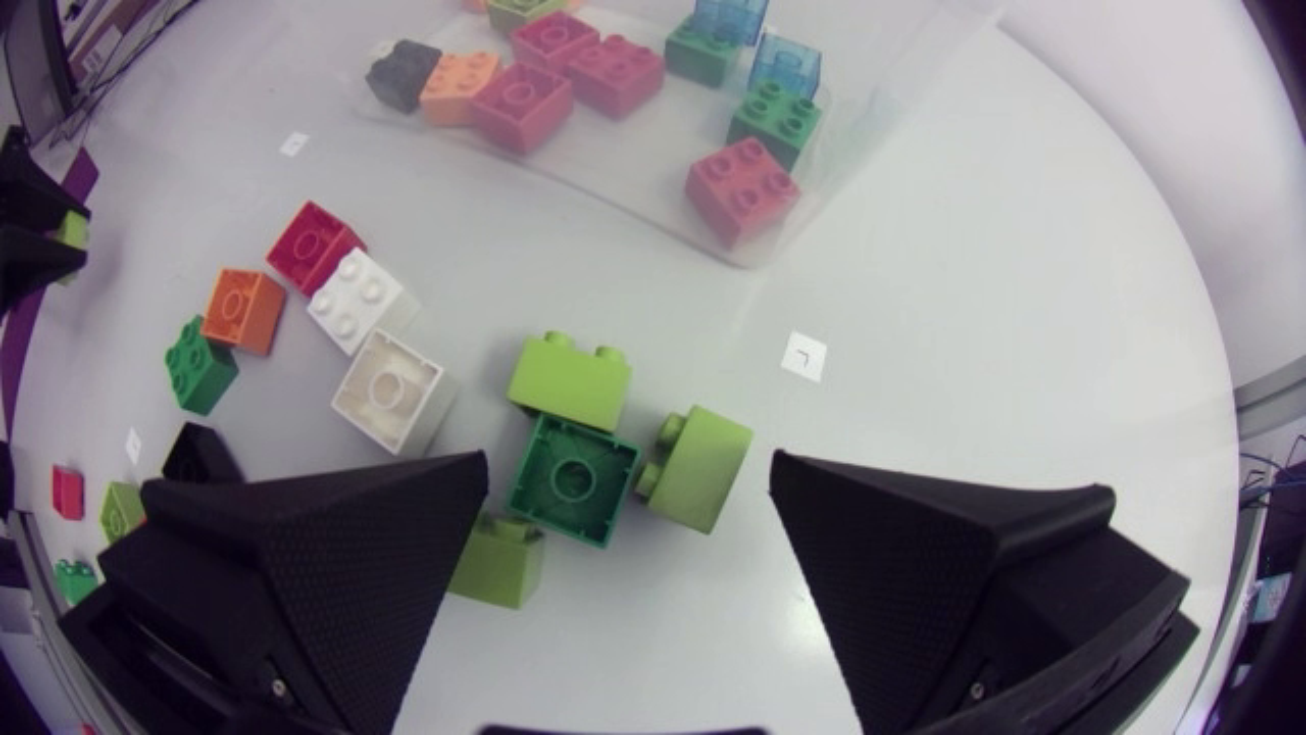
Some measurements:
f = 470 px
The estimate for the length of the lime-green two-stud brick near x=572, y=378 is 31 millimeters.
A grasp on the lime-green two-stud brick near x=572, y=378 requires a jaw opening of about 19 millimeters.
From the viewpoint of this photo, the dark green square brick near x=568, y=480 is 132 millimeters away.
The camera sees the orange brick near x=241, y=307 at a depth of 141 millimeters.
